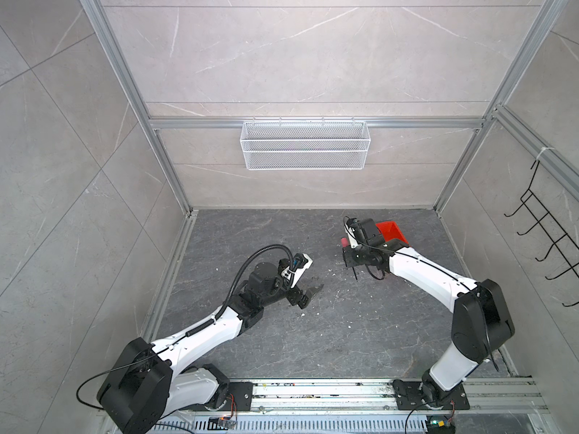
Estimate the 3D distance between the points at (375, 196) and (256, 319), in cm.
84.6
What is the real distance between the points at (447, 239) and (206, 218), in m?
1.096
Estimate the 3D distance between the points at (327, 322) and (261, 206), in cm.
63.6
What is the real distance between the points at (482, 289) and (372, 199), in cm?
78.5
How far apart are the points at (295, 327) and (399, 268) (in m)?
0.435
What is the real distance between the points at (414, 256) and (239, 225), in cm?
78.9
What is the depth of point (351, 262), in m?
0.818
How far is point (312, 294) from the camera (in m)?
0.706
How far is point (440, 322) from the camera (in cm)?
89.5
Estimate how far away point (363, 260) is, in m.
0.750
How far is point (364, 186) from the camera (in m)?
1.186
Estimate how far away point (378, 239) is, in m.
0.705
